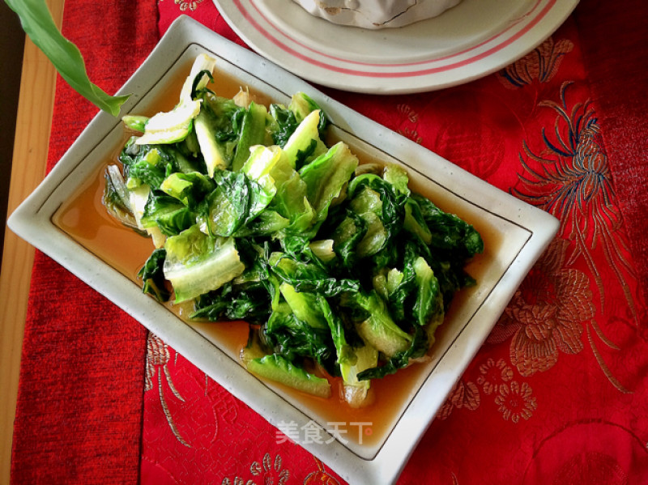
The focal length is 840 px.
**I'd like the real length of the cooked green vegetable at (292,240), please. Report lengths in mm. Leave out the unit.**
170

**In the real world, how wide is the cooked green vegetable at (292,240)? Report lengths in mm. Leave out the unit.**
110

**the depth at the cooked green vegetable at (292,240)? Report lengths in mm. Leave out the unit.**
377

